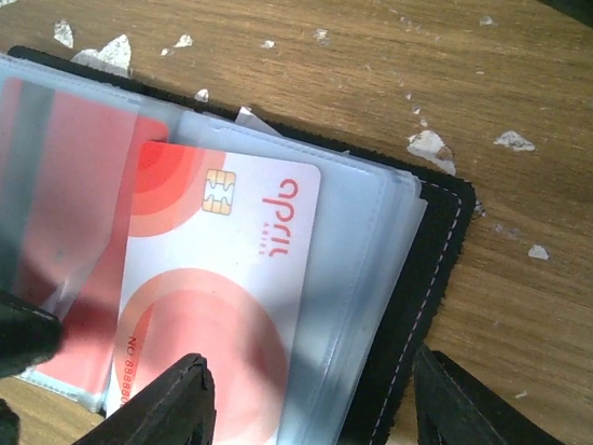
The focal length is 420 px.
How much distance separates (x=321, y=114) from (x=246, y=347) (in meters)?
0.064

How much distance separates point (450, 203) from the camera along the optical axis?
10.1 cm

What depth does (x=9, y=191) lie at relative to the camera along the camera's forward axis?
0.431 feet

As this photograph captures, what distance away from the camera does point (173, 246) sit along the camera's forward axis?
0.116m

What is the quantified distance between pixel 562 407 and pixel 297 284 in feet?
0.225

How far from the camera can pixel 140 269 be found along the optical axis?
0.120 meters

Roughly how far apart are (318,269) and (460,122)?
50 millimetres

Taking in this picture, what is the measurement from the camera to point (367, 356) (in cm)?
10.5

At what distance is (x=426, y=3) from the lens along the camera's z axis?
0.105 metres

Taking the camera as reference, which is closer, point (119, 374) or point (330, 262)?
point (330, 262)

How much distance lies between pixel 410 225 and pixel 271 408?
58 mm

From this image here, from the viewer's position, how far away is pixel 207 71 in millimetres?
126

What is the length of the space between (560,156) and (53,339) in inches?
5.78

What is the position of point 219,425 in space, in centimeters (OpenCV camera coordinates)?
(-2.0, 5.4, 11.1)

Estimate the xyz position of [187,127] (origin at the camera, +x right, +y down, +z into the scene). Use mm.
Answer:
(-30, -26, 117)

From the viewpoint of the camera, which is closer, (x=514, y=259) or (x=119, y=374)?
(x=514, y=259)

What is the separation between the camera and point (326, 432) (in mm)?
106

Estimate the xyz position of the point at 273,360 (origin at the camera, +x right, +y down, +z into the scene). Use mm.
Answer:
(-6, 35, 106)

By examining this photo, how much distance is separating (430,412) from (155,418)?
0.057 metres

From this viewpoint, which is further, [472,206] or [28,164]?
[28,164]

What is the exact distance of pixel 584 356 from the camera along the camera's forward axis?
0.305ft
